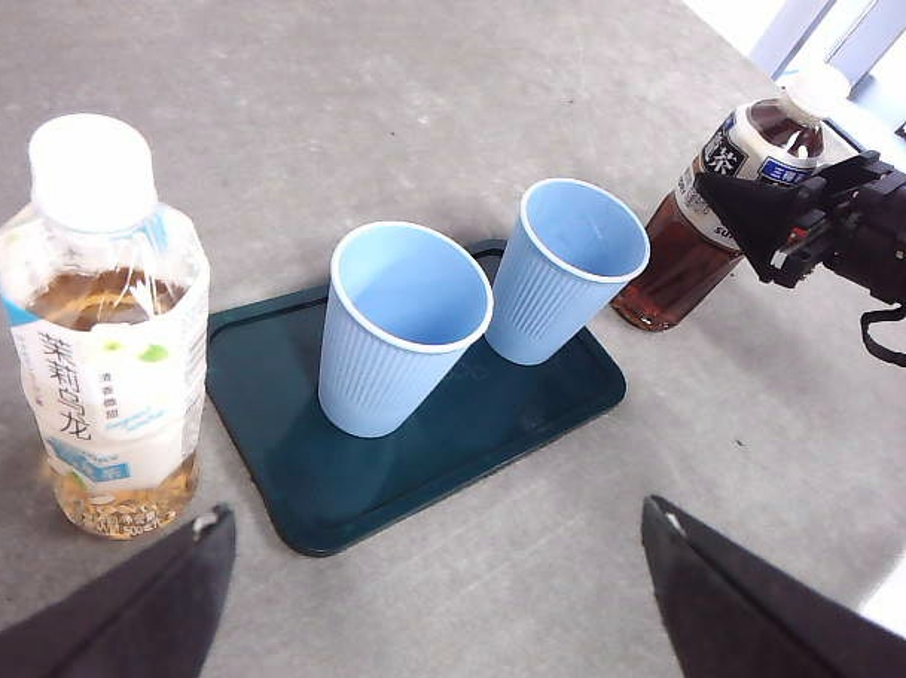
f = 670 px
If this photo were flipped top to bottom, would the white cap located at (91, 162) appear to the right or left of the dark tea bottle located at (768, 141)?

Left

Once the picture is given a quarter turn to the right, is the dark tea bottle located at (768, 141) positioned higher or lower than the white cap located at (91, 162)?

Lower

